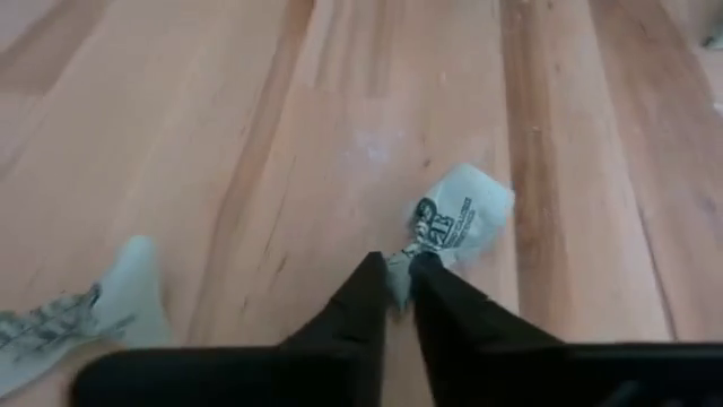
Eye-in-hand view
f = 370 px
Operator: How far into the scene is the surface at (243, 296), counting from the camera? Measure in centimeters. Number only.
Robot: 10.8
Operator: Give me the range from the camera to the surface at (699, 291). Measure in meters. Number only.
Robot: 0.113
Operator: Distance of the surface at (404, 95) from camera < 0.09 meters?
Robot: nope
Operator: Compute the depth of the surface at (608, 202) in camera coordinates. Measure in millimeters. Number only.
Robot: 127
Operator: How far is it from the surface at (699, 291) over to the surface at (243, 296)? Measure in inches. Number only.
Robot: 5.5
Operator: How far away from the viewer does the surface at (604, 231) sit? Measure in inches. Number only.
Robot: 4.8
